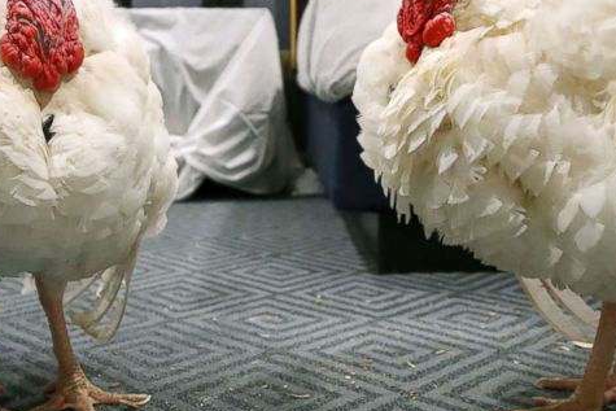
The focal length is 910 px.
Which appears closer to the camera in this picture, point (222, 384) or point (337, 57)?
point (222, 384)

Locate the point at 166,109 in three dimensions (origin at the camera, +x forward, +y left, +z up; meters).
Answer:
(3.76, 0.59, 0.40)

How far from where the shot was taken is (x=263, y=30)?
12.3 feet

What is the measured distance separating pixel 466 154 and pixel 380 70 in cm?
22

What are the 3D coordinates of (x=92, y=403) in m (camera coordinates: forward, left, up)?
(1.45, 0.33, -0.30)

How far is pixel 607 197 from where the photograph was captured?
1182 mm

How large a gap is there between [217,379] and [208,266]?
888 mm

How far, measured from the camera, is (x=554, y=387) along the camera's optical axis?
1550 millimetres

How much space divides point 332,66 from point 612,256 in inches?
50.1

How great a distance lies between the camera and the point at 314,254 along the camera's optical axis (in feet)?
8.58

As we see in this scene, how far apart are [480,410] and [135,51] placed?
0.78 m

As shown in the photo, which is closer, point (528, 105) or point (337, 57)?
point (528, 105)

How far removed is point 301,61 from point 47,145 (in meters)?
1.88

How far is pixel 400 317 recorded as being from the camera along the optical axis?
197 cm

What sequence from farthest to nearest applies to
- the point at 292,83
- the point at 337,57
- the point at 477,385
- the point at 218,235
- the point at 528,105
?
the point at 292,83 → the point at 218,235 → the point at 337,57 → the point at 477,385 → the point at 528,105

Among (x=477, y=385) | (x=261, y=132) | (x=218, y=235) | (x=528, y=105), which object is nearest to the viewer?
(x=528, y=105)

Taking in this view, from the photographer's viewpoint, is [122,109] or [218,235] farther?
[218,235]

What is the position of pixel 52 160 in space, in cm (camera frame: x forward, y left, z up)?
(120, 34, 6)

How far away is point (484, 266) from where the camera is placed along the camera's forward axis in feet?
7.77

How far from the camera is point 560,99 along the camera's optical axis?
47.9 inches

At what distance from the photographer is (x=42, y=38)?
4.09 ft

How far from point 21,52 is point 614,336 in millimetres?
949

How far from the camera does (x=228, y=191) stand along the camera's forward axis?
3.81 meters
